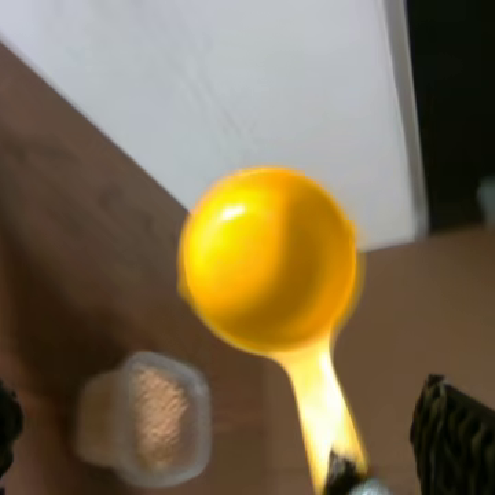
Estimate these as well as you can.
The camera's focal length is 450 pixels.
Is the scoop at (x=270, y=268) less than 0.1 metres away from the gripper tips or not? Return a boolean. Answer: True
